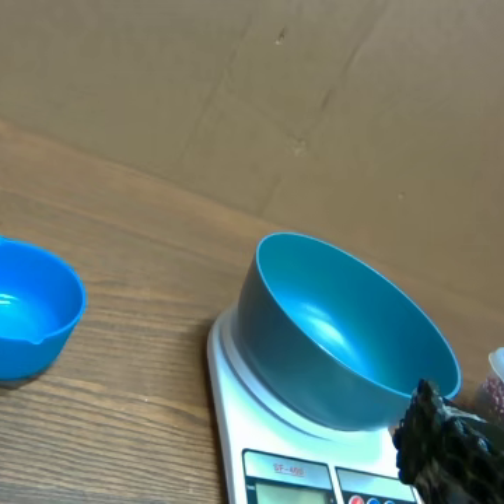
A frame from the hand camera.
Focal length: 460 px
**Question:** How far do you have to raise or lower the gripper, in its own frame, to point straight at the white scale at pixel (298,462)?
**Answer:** Down: 183 mm.

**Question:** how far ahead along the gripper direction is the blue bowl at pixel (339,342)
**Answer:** Approx. 257 mm.

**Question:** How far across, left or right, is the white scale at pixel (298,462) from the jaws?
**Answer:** Right: 68 mm.

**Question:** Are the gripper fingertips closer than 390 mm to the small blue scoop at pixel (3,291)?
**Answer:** Yes.

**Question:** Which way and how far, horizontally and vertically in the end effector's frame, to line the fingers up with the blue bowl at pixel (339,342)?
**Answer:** Right: 127 mm / down: 177 mm.

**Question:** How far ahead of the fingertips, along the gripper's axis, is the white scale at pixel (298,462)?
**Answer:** Approx. 136 mm.

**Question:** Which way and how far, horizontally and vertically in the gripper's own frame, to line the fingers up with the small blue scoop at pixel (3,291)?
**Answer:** Left: 131 mm / down: 87 mm.

